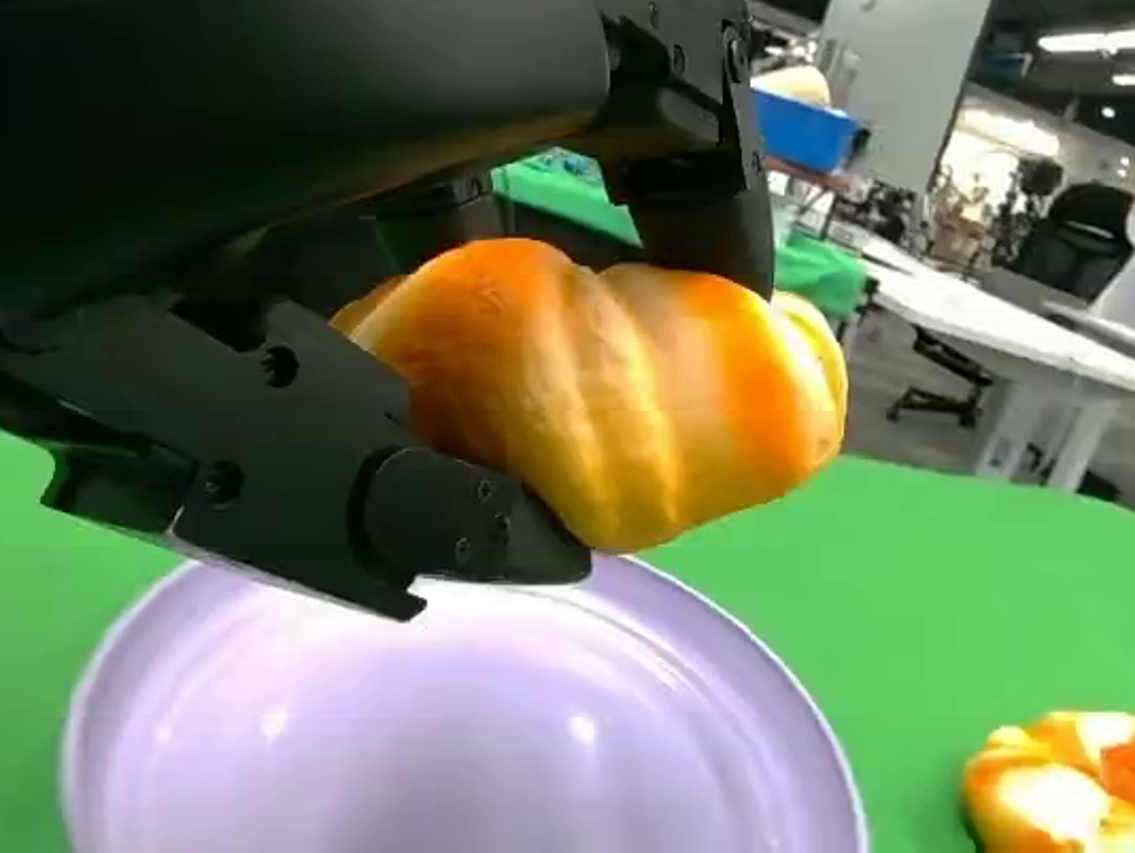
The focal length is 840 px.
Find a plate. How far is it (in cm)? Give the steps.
Location: (468, 728)
Opposite edges: (71, 705), (815, 705)
Size in pixels = 815 - 71 = 744 px
Real size ~ 19.2 cm
Distance = focal length * real size / size in pixels = 840 * 19.2 / 744 = 21.7 cm
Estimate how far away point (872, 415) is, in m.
3.388
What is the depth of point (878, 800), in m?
0.261
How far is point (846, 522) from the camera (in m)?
0.475
